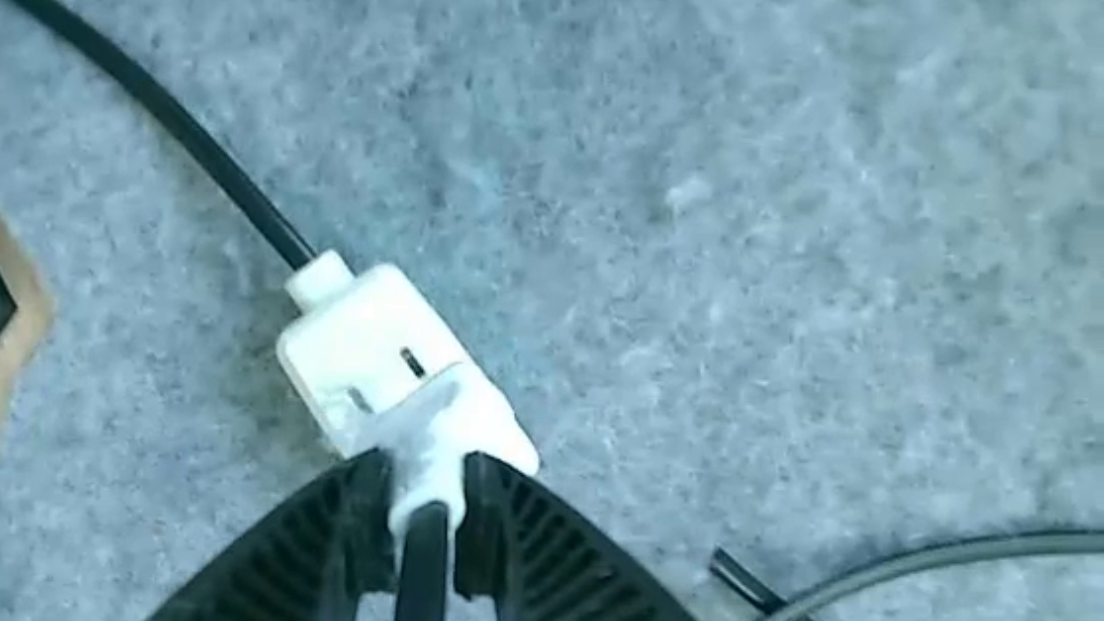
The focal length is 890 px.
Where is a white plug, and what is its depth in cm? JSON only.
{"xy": [384, 378], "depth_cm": 16.2}
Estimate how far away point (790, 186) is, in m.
0.185
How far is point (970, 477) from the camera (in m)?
0.191
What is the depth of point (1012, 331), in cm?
19.0
